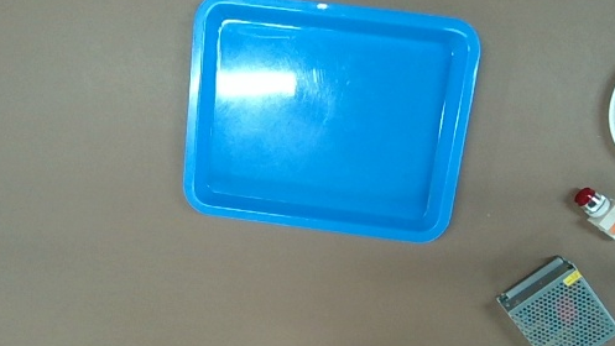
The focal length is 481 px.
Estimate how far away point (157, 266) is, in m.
0.65
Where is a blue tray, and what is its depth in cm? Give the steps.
Pixel: (329, 117)
Opposite edges: (189, 100), (465, 133)
Span in the image = sqrt((465 - 189)**2 + (133 - 100)**2) = 278 px
True span ~ 33.3 cm
Distance from the camera = focal length * true span / span in the image = 481 * 33.3 / 278 = 57.6 cm
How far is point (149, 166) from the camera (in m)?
0.62
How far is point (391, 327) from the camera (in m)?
0.65
